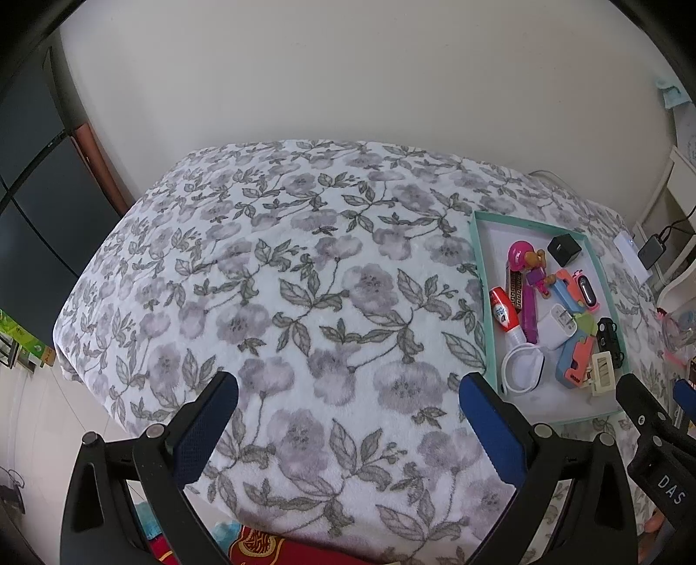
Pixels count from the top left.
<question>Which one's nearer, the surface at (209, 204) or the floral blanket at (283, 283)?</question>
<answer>The floral blanket at (283, 283)</answer>
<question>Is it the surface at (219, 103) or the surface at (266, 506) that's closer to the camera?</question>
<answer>The surface at (266, 506)</answer>
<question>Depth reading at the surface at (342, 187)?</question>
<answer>44.6cm</answer>
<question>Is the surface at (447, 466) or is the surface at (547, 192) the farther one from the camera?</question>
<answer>The surface at (547, 192)</answer>
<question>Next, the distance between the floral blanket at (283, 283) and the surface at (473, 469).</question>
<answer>31.7cm</answer>
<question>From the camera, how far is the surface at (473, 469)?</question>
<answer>20.7cm</answer>
